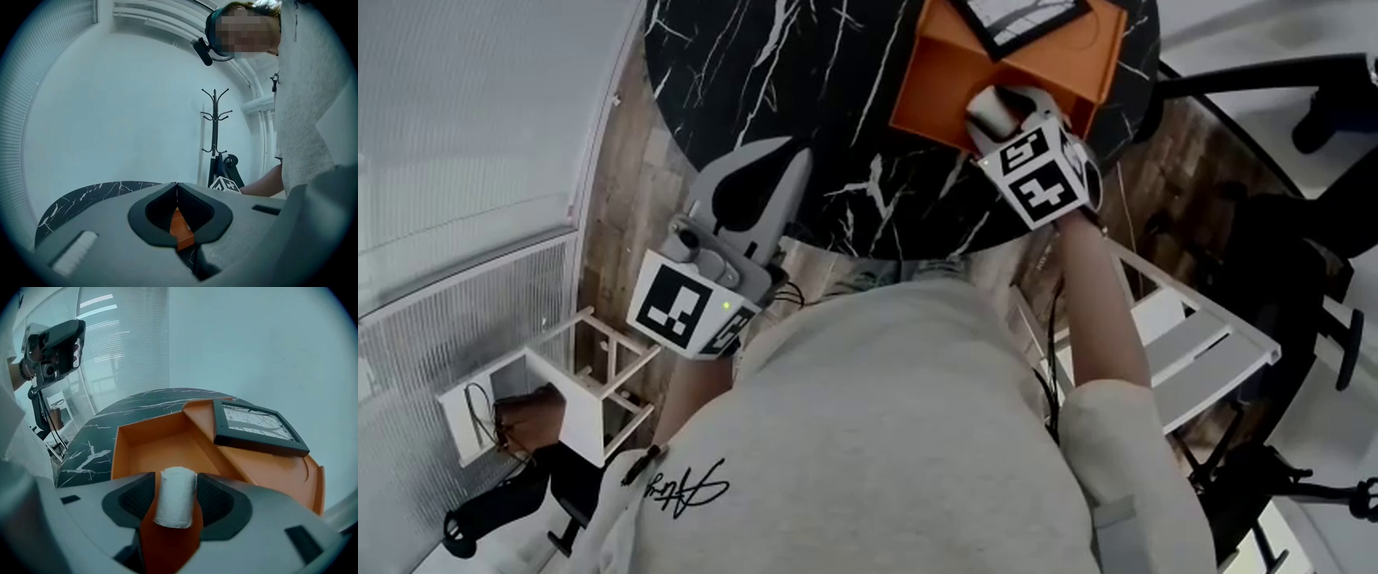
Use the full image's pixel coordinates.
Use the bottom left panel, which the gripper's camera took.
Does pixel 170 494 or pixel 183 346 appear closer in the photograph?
pixel 170 494

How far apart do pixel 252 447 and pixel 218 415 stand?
0.057m

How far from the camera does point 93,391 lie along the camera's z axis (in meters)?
0.840

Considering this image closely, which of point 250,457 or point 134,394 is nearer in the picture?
point 250,457

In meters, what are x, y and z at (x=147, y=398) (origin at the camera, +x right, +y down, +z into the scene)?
(-0.160, -0.163, 0.435)

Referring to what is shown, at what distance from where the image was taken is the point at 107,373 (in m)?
0.790

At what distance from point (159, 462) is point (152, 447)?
0.040 metres

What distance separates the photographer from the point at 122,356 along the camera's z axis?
749 mm

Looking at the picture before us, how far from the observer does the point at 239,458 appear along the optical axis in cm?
7.9

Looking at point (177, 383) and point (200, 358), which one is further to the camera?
point (177, 383)

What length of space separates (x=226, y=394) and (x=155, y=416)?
49.3 centimetres

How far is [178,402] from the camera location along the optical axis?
1.276 ft

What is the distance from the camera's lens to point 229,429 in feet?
0.308

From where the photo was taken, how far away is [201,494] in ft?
0.258

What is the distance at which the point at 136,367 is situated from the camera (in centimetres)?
88.3

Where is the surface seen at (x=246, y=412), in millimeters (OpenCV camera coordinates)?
(118, -30, 137)

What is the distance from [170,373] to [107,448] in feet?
4.078

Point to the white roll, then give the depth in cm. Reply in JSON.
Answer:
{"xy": [176, 501], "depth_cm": 7.6}
